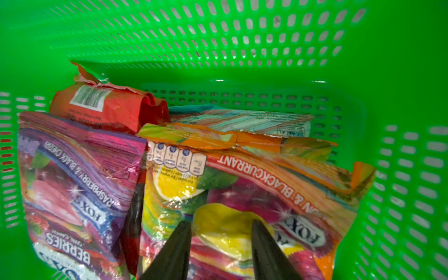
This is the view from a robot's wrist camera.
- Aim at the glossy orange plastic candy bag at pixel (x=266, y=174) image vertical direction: Up
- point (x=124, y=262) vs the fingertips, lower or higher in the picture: Lower
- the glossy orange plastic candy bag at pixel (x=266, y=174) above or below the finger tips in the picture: Above
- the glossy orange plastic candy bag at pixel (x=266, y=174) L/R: Right
